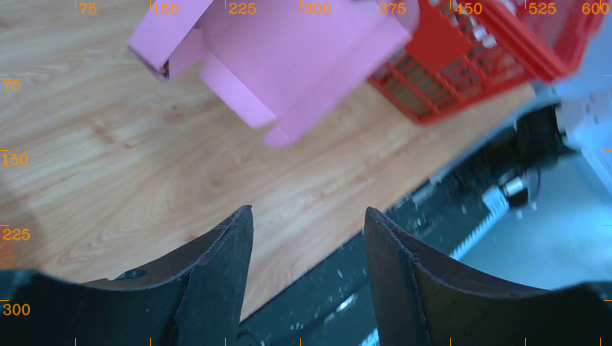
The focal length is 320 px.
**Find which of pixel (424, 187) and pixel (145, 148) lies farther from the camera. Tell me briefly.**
It's pixel (424, 187).

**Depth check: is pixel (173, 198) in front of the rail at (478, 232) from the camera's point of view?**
yes

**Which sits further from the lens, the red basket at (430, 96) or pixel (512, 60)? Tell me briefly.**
Looks like the red basket at (430, 96).

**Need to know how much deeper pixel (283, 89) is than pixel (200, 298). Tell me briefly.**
That's about 0.183m.

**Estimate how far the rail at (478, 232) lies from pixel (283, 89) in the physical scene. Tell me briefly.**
The distance is about 0.445m.

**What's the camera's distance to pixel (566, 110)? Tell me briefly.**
Estimated at 0.441m.

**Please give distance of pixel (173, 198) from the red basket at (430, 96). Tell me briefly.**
Around 0.393m.

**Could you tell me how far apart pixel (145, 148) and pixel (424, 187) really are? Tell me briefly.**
roughly 0.419m

